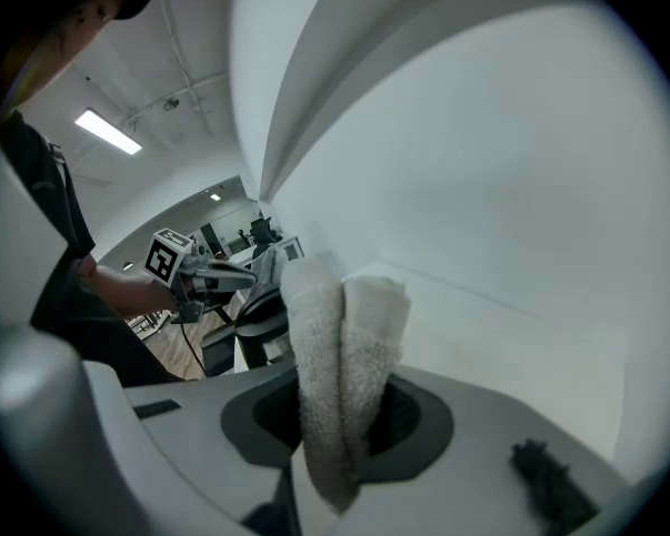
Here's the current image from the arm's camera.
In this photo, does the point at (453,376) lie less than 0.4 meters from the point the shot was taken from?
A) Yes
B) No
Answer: A)
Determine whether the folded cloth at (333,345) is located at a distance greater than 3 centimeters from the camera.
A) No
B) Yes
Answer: B)
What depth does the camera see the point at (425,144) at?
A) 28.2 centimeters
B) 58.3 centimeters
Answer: A)
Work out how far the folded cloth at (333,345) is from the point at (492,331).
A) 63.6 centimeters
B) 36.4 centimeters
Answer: B)
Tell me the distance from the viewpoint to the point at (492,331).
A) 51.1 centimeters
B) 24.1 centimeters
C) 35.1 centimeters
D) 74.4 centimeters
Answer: B)
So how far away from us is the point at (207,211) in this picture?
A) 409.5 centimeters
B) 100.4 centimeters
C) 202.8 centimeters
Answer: A)
